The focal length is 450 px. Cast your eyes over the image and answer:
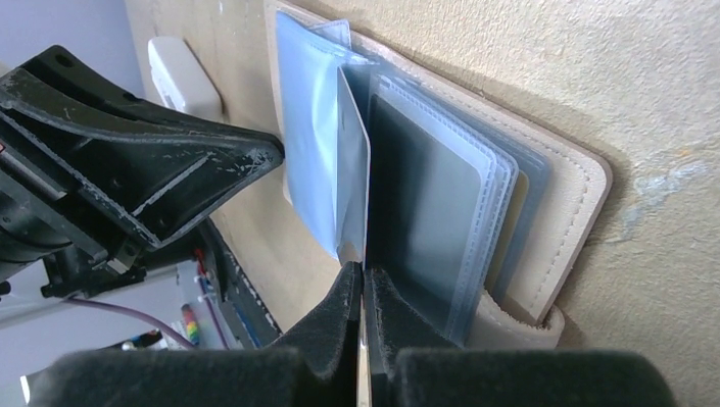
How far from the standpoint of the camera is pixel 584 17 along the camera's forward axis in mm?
87

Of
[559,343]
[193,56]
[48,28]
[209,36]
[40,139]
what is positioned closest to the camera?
[559,343]

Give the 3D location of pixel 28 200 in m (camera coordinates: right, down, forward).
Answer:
(-0.151, -0.001, 0.202)

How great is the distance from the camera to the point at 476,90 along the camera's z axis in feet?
0.377

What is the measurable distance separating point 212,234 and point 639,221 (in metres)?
0.433

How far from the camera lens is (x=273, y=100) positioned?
23.6 cm

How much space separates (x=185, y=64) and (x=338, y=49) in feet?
0.750

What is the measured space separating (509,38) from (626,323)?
0.227ft

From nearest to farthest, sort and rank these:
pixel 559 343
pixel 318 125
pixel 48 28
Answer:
pixel 559 343 < pixel 318 125 < pixel 48 28

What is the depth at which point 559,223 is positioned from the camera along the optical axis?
4.03 inches

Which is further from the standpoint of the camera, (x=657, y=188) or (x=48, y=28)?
(x=48, y=28)

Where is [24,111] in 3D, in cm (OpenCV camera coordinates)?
(-14.0, -3.8, 18.8)

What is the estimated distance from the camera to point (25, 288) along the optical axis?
410 millimetres

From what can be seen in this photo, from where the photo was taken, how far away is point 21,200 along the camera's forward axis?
20.2 cm

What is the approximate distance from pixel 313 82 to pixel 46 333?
1.022 metres

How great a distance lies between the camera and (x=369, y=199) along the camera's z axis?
15.2 centimetres

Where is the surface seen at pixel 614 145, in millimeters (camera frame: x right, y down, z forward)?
(51, -12, 88)

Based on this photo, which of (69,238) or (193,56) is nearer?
(69,238)

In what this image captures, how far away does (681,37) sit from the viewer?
73 mm

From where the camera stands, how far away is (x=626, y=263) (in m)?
0.091

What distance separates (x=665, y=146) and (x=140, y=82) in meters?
0.740

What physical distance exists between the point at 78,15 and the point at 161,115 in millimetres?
514
